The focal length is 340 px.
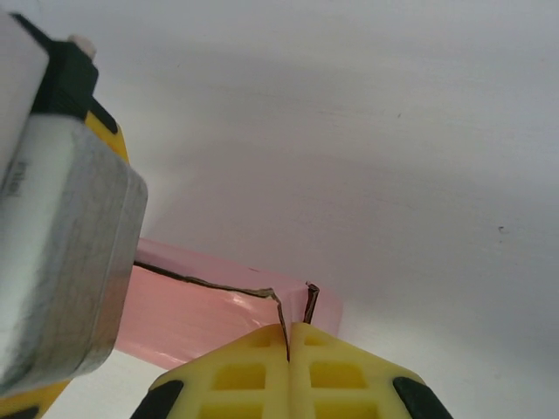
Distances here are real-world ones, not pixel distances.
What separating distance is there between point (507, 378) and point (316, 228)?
4.97 inches

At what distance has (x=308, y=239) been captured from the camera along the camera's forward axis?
0.712 feet

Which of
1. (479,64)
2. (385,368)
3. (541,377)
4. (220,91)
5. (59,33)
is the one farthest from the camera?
(59,33)

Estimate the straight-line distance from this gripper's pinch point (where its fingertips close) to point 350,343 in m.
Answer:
0.113

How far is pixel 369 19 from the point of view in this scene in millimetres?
259

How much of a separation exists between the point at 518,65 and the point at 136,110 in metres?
0.285

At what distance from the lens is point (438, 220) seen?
0.662ft

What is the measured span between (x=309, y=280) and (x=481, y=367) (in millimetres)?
100

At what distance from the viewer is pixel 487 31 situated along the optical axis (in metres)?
0.233

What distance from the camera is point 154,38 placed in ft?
1.016

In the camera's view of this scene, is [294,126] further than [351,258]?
Yes

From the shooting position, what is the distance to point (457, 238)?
0.196 metres

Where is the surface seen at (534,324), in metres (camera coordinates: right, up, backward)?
(0.131, -0.059, -0.174)

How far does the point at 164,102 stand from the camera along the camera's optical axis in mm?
282

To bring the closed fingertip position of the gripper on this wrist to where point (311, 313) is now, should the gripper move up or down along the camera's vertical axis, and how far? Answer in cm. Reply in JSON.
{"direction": "down", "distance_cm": 2.5}

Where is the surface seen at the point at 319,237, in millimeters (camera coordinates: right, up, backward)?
(24, -18, -215)

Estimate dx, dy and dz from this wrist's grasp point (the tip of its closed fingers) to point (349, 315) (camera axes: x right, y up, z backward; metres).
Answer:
(0.039, -0.026, -0.103)

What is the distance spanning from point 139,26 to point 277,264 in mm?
268

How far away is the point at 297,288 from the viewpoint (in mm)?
206

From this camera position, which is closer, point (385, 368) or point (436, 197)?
point (385, 368)

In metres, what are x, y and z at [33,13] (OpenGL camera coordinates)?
(-0.268, 0.212, -0.365)

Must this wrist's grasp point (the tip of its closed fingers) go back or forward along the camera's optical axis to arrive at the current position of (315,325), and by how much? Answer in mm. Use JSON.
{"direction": "forward", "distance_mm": 105}

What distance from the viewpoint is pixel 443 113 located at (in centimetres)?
22.2

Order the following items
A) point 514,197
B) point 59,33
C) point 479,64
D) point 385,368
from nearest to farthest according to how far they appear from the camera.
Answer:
point 385,368 → point 514,197 → point 479,64 → point 59,33

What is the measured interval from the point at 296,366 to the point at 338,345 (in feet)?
0.045

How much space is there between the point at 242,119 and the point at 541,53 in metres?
0.205
